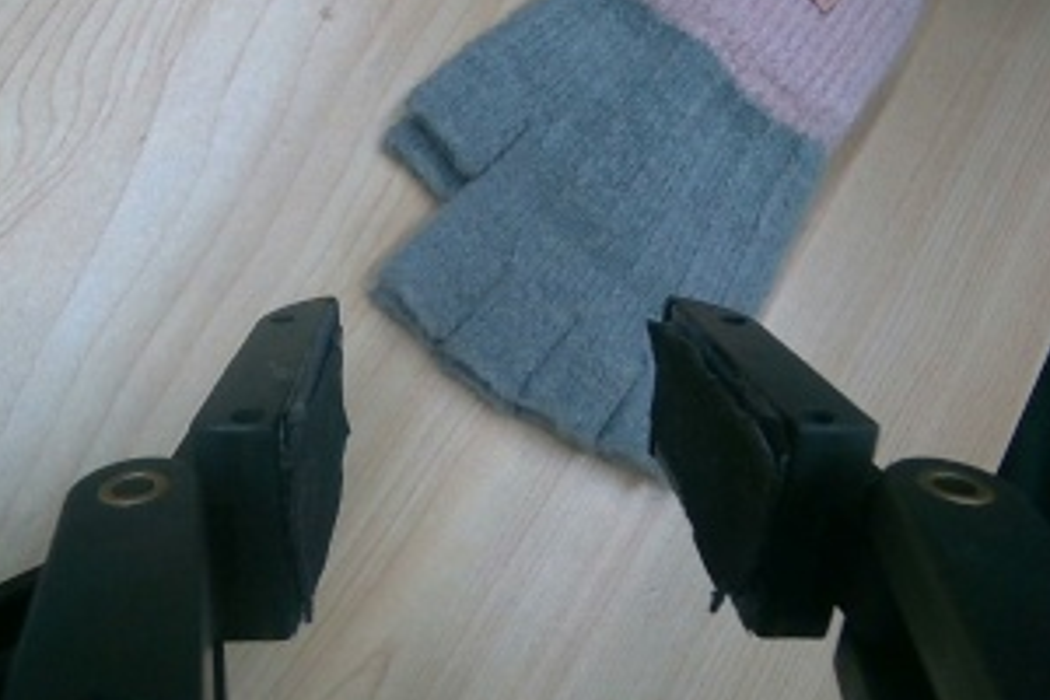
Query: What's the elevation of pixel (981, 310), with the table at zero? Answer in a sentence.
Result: Pixel (981, 310) is 0.0 inches above the table.
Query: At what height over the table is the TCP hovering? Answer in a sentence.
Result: The fingertips are 3.6 inches off the table.
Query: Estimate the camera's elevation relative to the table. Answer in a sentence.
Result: The lens's height over the table is 7.7 inches.
